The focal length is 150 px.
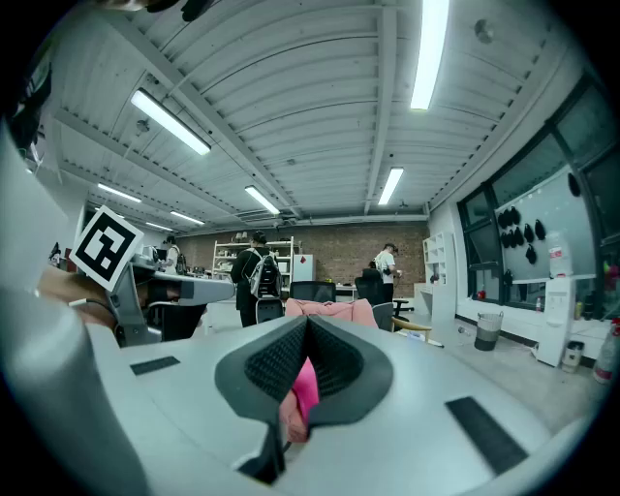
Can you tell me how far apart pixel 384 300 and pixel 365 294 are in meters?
0.364

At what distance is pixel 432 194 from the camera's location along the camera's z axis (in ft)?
9.760

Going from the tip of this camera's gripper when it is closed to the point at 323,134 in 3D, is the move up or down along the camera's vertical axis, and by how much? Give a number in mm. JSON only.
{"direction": "up", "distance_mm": 1626}

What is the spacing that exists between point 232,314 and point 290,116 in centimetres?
397.1

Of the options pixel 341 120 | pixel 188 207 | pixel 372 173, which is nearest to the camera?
pixel 341 120

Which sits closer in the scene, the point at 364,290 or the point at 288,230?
the point at 364,290

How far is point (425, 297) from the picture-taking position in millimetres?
2956

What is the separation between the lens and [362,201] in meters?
3.510

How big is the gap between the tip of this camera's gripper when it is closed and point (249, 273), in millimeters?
1638

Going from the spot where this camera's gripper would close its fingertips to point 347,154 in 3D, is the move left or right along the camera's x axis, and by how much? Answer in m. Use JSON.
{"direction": "right", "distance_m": 0.621}

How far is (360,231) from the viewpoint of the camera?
4249 mm

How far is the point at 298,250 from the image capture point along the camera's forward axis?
4486 millimetres

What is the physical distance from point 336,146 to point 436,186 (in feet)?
8.513

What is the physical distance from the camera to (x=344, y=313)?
1026 mm

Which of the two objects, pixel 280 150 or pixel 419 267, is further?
pixel 419 267

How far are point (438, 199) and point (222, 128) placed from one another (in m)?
4.683

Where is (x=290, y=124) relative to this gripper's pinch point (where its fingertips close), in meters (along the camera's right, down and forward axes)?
(-0.259, -1.668, 1.521)

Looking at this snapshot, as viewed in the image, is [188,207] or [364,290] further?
[188,207]

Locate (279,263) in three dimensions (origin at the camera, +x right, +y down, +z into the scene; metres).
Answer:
(-0.866, 0.502, 4.084)

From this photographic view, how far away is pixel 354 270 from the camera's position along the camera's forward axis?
4059 millimetres

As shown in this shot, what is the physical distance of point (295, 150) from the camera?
6.965 ft

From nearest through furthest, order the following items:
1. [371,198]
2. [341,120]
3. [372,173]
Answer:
1. [341,120]
2. [372,173]
3. [371,198]

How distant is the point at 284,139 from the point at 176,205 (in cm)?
447.1

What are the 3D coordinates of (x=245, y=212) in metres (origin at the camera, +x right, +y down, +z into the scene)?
(-2.000, -1.014, 4.285)

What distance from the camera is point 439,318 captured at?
2.319 m

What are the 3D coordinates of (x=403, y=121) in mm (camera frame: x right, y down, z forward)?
(1231, -1633, 1392)

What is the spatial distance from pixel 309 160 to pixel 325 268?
2954 millimetres
